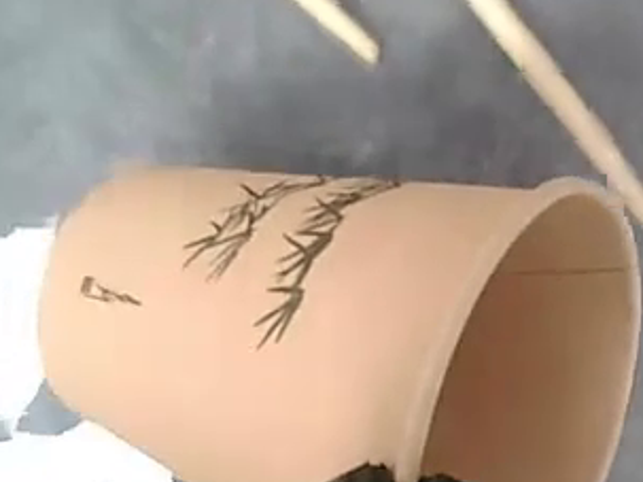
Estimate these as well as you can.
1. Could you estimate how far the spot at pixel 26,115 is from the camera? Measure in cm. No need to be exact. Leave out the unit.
22
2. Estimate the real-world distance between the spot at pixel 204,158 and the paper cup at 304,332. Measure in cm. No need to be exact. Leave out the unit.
8
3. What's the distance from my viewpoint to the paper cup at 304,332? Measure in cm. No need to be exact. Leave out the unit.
15
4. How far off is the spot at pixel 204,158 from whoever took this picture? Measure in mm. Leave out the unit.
218
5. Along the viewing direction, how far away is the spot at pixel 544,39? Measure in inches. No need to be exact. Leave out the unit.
8
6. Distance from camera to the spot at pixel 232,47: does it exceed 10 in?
no
